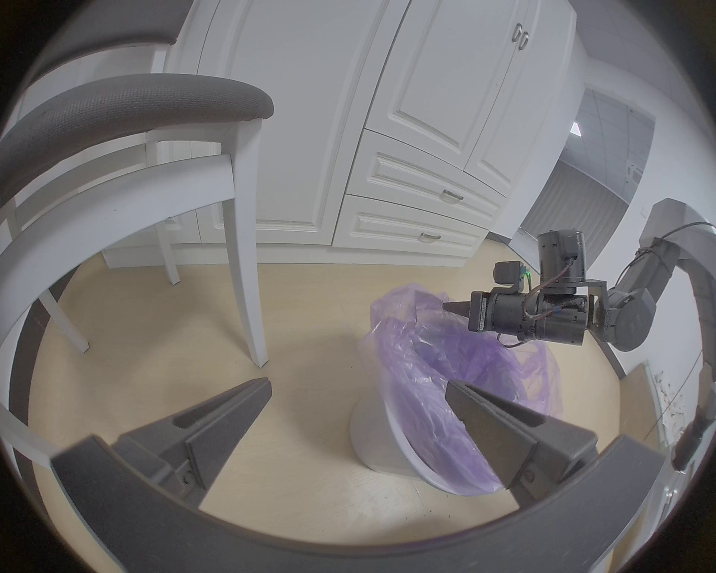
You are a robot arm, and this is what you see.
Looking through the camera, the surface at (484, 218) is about 0.772 meters away.
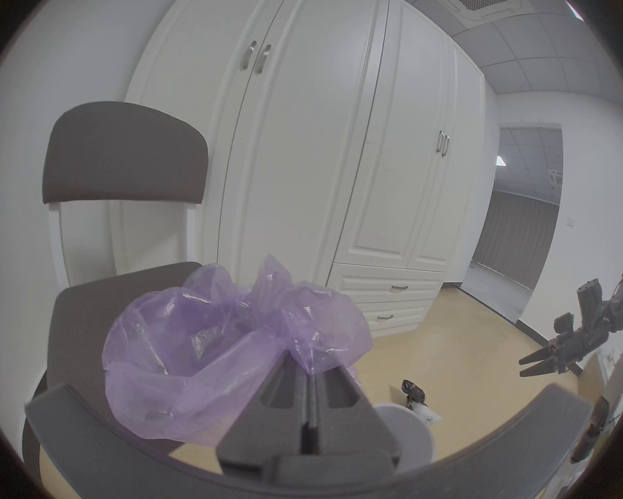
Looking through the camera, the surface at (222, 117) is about 0.391 meters away.
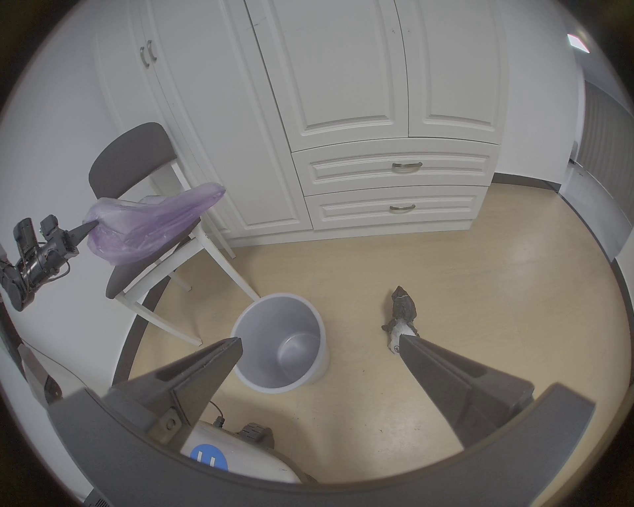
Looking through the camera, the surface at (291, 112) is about 0.437 meters away.
